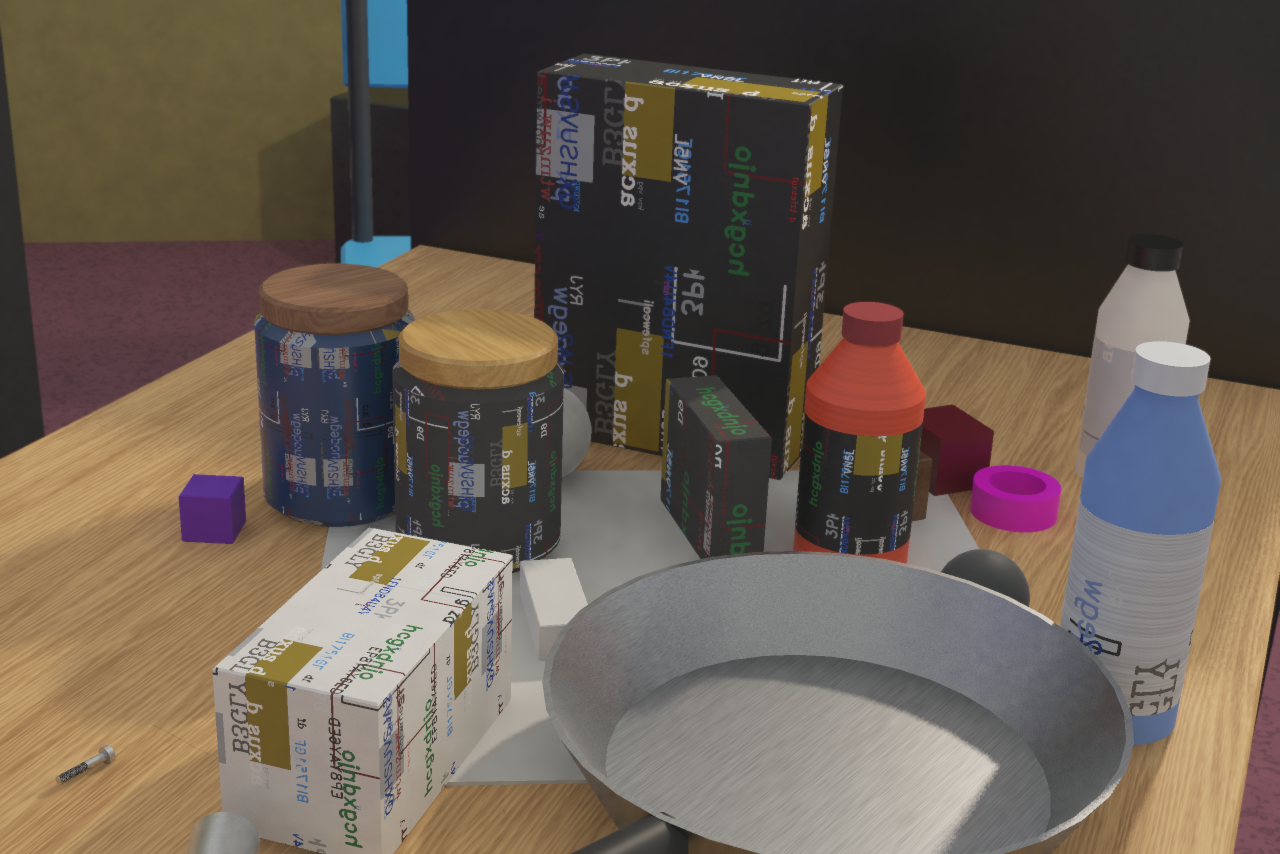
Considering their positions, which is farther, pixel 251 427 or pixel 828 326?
pixel 828 326

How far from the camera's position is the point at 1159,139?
3.749ft

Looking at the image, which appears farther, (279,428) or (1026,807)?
(279,428)

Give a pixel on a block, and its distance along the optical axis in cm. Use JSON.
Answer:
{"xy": [212, 509], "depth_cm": 88.8}

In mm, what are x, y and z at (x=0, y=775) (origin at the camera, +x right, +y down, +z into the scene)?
(-263, 143, 700)

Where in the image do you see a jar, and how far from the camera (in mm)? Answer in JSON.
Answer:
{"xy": [479, 432], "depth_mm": 831}

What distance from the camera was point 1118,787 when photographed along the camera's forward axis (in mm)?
722

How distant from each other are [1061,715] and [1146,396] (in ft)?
0.463

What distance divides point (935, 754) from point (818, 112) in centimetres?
36.8

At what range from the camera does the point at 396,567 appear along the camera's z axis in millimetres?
719

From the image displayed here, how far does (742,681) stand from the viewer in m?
0.778

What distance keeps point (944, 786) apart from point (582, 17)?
0.748 meters

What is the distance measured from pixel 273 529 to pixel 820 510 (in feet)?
0.960

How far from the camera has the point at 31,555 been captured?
876mm

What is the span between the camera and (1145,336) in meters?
0.964

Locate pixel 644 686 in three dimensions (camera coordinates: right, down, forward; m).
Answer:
(0.002, 0.117, 0.765)

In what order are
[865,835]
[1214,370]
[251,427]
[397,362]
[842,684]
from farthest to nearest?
[1214,370] → [251,427] → [397,362] → [842,684] → [865,835]

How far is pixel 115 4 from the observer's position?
11.826ft

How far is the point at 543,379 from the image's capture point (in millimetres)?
846
